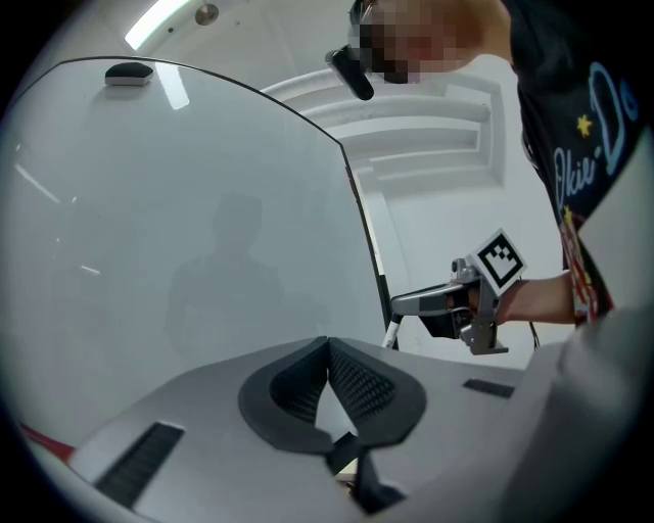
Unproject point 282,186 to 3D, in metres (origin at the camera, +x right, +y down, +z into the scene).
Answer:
(-0.084, -0.145, 0.274)

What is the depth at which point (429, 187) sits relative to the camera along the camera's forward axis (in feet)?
2.474

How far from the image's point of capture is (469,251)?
62.9 centimetres

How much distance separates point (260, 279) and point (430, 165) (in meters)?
1.148

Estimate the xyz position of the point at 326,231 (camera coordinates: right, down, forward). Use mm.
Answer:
(0, -64, 323)

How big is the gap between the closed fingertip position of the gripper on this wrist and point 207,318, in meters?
0.144

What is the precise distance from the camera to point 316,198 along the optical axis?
33.4cm

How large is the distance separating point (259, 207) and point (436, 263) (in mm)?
785

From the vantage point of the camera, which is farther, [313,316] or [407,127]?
[407,127]

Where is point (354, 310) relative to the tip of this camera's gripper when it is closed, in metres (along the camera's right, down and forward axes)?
(0.049, 0.048, 0.198)

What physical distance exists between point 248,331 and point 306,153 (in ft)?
1.395

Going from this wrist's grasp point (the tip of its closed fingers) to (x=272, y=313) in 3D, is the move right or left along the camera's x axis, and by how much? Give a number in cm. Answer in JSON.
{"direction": "left", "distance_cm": 8.1}

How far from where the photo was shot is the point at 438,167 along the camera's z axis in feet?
2.524

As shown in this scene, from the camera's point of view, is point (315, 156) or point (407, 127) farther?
point (407, 127)

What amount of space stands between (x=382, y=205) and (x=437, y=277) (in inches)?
17.84

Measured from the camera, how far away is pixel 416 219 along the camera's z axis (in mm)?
731

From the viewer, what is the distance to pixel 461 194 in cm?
70.0

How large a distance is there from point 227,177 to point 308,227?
16.4 centimetres

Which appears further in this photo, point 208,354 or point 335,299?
point 335,299

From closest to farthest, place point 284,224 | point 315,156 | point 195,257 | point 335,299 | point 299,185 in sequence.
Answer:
point 195,257, point 284,224, point 335,299, point 299,185, point 315,156

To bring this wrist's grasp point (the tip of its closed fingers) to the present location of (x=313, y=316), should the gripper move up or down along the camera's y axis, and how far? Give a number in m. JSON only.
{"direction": "down", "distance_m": 0.035}

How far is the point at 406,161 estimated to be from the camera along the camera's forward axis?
2.704 feet

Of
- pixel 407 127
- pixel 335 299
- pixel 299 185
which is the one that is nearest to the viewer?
pixel 335 299

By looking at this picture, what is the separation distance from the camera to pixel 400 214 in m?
0.758

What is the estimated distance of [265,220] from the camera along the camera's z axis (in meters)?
0.230

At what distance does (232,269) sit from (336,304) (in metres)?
0.186

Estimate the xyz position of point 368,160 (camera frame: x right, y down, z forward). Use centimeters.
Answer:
(26.0, -62.3, 83.8)
